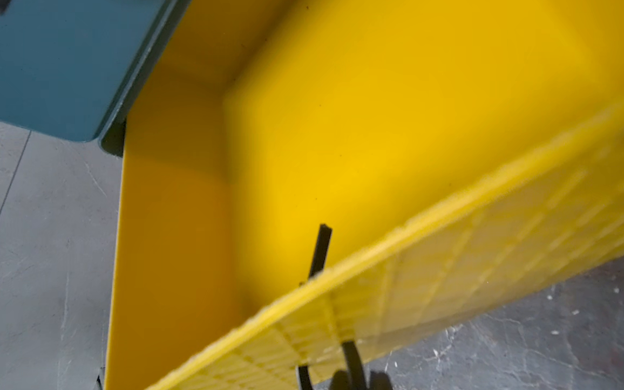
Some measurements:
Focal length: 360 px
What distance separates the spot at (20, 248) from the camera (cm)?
About 56.0 cm.
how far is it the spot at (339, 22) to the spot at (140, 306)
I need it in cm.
About 14.5 cm.
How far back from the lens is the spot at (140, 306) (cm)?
About 17.1 cm.
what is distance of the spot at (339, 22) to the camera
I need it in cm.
About 16.4 cm.
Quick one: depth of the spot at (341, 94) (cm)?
About 15.9 cm.
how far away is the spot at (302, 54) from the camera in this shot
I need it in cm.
About 19.1 cm.
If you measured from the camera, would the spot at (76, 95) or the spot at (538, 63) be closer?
The spot at (538, 63).
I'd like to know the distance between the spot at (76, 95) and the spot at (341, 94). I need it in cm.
About 11.2 cm.
